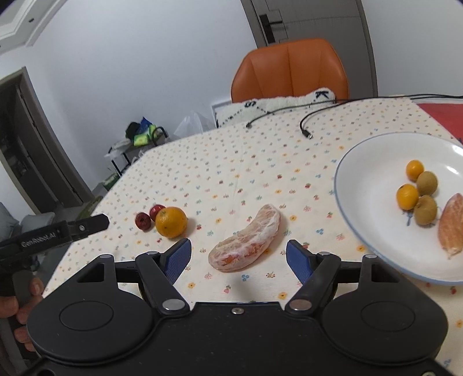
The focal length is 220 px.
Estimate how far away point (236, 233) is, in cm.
21.7
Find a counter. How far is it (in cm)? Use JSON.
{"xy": [231, 179], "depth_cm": 31.7}
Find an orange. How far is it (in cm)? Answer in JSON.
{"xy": [171, 222], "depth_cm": 24.0}
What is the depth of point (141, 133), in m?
1.733
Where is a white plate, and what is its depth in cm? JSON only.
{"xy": [376, 161], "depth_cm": 21.3}
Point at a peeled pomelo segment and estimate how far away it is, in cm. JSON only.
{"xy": [246, 240], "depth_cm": 19.3}
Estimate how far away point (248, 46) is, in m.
1.330
